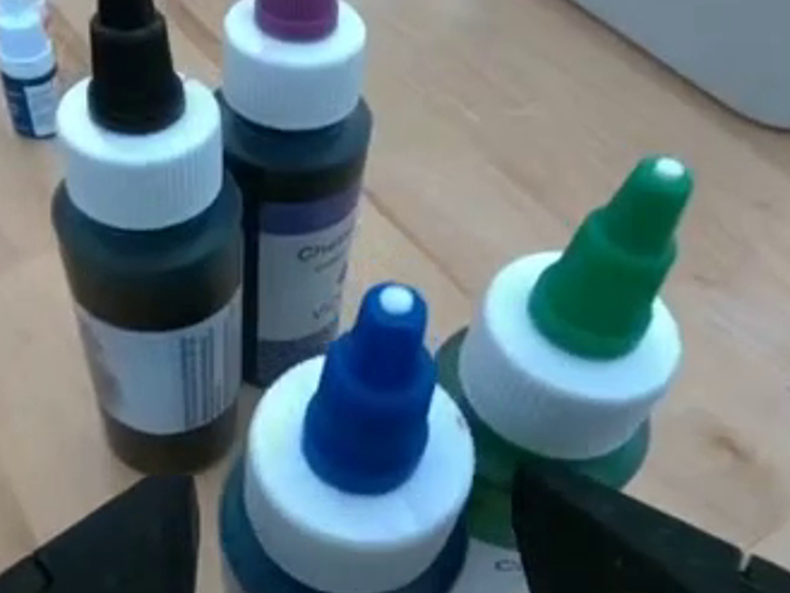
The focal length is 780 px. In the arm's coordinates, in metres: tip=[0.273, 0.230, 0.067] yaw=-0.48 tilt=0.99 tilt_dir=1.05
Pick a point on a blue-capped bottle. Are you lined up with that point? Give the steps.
Blue-capped bottle: pixel (339, 529)
Spot straight below the gripper: (360, 486)
Offset right in the picture ≈ -0.005 m
Offset up in the picture ≈ -0.014 m
Picture right, in the arm's axes = (cos(yaw), sin(yaw)) = (cos(-0.48), sin(-0.48)) = (0.887, -0.462)
Picture up, in the arm's axes = (-sin(yaw), cos(yaw)) = (0.462, 0.887)
Move = offset right × picture right + offset up × picture up = -0.005 × (0.887, -0.462) + (-0.014) × (0.462, 0.887) = (-0.011, -0.010) m
New position = tip + move = (0.273, 0.230) + (-0.011, -0.010) = (0.262, 0.220) m
Distance to move = √((-0.011)² + (-0.010)²) = 0.015 m
Lined up (within 0.02 m)? 0.015 < 0.02, so yes
